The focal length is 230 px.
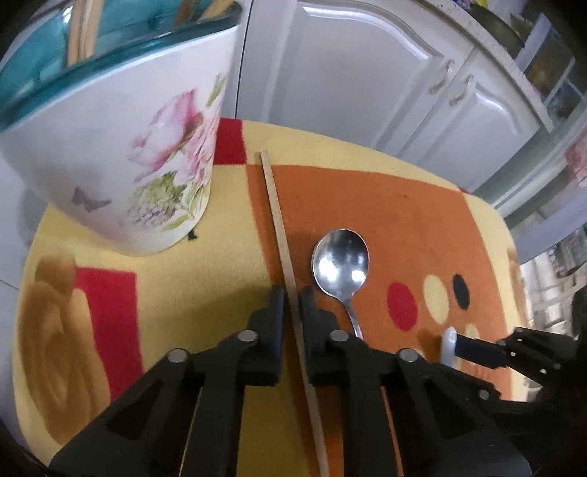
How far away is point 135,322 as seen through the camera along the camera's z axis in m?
0.10

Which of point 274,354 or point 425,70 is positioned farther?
point 425,70

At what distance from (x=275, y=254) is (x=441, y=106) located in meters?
0.56

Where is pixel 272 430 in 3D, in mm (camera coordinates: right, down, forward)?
(-10, 104, 91)

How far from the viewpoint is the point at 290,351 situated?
0.376 ft

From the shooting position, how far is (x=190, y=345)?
4.09 inches

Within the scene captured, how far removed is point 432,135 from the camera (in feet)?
1.54

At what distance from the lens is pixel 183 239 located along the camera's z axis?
12.9 centimetres

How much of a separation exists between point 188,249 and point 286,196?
0.250ft

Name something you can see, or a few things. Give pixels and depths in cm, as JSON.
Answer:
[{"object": "big flowerpot-shaped holder", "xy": [121, 147], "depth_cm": 4.6}, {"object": "shiny metal spoon", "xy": [341, 261], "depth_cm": 12.5}]

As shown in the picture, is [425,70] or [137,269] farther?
[425,70]

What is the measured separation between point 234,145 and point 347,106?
38.2 centimetres

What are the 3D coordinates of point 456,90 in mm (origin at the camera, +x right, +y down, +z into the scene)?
(385, -349, 328)

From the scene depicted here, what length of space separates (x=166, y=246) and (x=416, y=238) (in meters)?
0.19

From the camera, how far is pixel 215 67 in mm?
54

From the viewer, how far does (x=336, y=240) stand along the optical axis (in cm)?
12.9

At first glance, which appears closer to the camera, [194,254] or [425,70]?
[194,254]

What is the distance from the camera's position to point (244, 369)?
6.7cm
